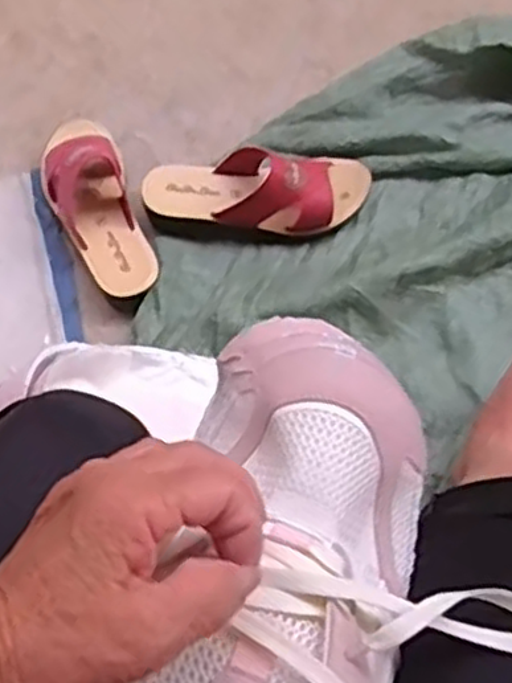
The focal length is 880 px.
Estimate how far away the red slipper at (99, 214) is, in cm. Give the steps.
Opposite edges: (66, 122), (130, 308)
Actual size across the line of sight ≈ 20.2 cm
Apparent size = √((130 - 66)² + (308 - 122)²) = 197 px
Depth = focal length · actual size / apparent size = 880 · 20.2 / 197 = 90.2 cm
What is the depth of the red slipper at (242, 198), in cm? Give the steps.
Opposite edges: (145, 176), (362, 205)
Actual size across the line of sight ≈ 22.1 cm
Apparent size = √((362 - 145)² + (205 - 176)²) = 219 px
Depth = focal length · actual size / apparent size = 880 · 22.1 / 219 = 88.8 cm
